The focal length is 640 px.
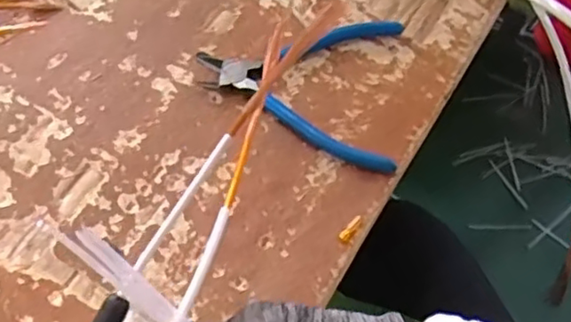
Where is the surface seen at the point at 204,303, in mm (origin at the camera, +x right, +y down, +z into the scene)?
(-48, 85, 380)

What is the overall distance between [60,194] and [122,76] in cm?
9.6

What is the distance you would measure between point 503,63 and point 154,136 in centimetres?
103.6

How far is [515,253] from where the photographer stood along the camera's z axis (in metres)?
1.171

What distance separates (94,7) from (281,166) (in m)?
0.199

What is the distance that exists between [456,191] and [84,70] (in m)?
0.917

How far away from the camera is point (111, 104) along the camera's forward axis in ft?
1.474

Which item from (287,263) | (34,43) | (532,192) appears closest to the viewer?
(287,263)

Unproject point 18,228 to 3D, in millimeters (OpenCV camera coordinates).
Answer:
(-169, 42, 407)

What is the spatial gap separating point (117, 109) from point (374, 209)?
19.0 centimetres

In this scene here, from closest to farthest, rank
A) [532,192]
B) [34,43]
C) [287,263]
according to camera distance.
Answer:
[287,263]
[34,43]
[532,192]

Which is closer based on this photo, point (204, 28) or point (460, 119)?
point (204, 28)

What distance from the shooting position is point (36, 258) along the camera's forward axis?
1.300 feet

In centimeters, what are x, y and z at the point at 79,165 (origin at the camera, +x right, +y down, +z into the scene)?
(-13.7, 0.3, 42.8)

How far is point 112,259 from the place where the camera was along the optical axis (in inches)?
15.40

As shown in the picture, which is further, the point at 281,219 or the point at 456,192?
the point at 456,192

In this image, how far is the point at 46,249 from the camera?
0.399 meters

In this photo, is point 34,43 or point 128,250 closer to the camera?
point 128,250

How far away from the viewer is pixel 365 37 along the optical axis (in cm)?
47.5

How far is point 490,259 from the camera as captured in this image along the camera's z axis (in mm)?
1187

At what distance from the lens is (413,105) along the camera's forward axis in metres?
0.444

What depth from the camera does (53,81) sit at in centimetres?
45.7

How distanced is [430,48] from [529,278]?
0.819m
